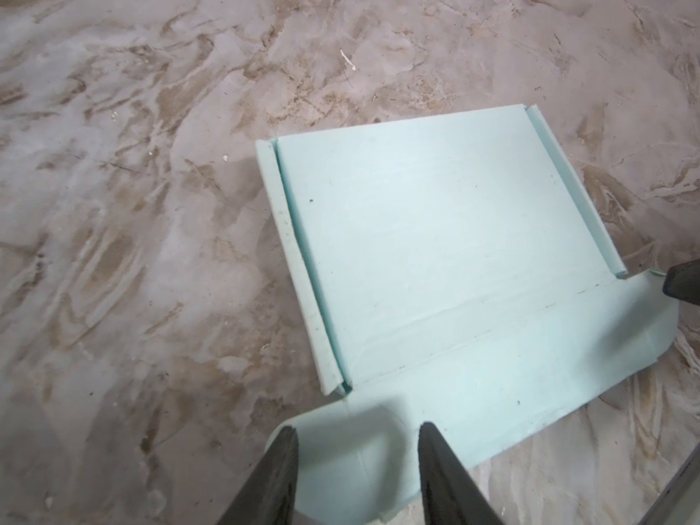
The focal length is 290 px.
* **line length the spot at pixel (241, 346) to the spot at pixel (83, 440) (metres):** 0.065
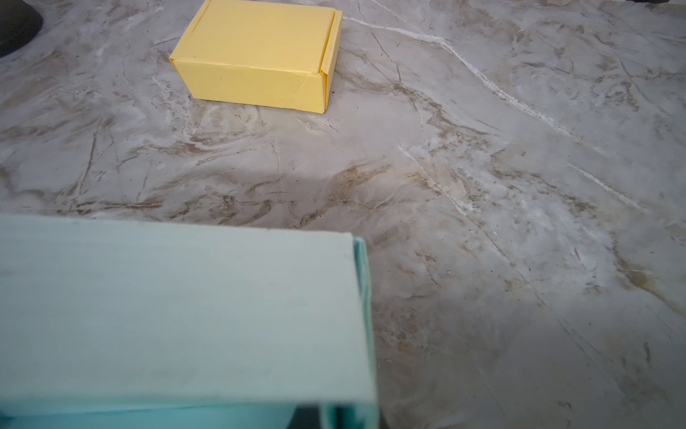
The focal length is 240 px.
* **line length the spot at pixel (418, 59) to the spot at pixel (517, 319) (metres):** 0.275
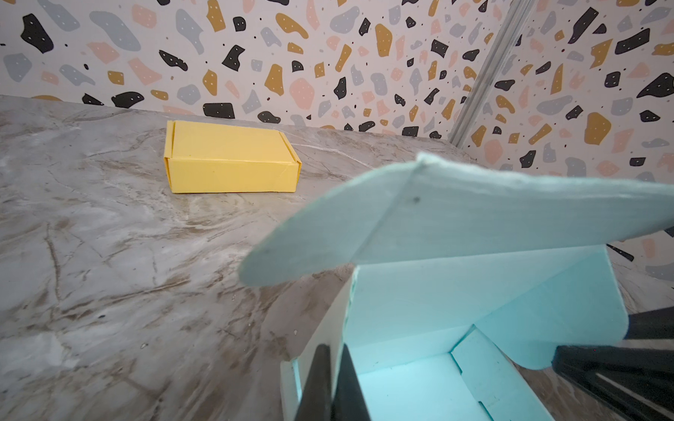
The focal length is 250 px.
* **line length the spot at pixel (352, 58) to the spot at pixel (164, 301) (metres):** 0.553
